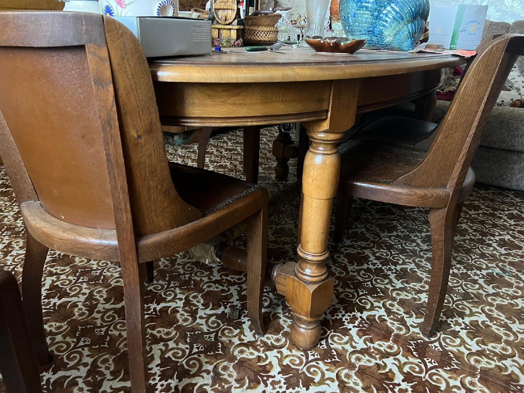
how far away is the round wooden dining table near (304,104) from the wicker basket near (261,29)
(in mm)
979
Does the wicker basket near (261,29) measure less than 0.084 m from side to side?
no
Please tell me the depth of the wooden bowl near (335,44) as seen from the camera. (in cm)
177.5
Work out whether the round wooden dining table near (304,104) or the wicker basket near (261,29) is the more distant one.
wicker basket
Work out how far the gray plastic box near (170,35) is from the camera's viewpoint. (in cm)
128.6
